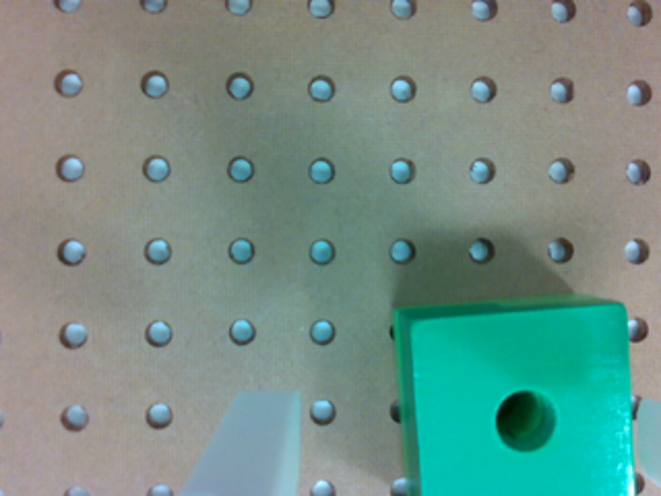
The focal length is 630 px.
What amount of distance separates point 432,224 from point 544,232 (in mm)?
35

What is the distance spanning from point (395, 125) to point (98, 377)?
0.117m

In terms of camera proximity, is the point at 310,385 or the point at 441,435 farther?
the point at 310,385

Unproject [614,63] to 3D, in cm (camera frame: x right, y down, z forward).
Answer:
(8.8, -5.7, 19.8)

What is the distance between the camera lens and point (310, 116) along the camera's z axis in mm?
192

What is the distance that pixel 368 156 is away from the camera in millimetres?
194

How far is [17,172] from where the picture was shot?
187 millimetres

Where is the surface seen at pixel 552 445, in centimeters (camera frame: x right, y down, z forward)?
(5.8, 5.2, 16.8)

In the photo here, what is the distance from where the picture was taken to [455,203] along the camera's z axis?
19.6cm

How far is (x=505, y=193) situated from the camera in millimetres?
197

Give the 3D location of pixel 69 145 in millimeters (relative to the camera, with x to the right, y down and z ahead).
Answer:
(-77, -30, 188)

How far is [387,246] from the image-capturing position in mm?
195

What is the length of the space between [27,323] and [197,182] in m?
0.065

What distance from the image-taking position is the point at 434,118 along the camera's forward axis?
0.639 feet

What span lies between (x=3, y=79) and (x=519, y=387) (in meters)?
0.169

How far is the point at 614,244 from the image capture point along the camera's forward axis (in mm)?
200

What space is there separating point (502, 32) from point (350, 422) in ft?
0.422

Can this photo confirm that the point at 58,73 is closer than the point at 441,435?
No

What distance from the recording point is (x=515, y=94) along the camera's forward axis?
19.6 cm

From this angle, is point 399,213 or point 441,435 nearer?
point 441,435

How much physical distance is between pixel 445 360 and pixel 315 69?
0.094 m
